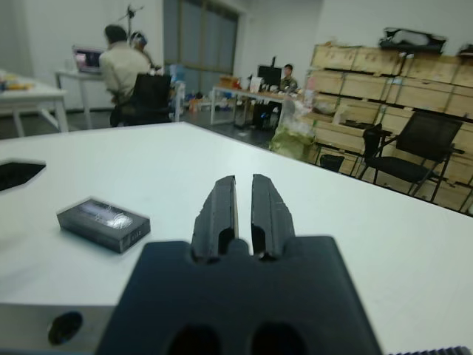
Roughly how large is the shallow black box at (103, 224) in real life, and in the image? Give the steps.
Physical size ≈ 11.5 cm
Opposite edges: (65, 210), (141, 238)
Apparent size = √((141 − 65)² + (238 − 210)²) = 81 px
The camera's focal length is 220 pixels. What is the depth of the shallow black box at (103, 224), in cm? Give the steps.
Distance = focal length × physical size ÷ apparent size = 220 × 11.5 ÷ 81 = 31.2 cm
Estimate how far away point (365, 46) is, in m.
2.63
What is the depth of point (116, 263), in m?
0.27
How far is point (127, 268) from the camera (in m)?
0.27
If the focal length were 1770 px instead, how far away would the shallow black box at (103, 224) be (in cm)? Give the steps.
Distance = focal length × physical size ÷ apparent size = 1770 × 11.5 ÷ 81 = 251.3 cm
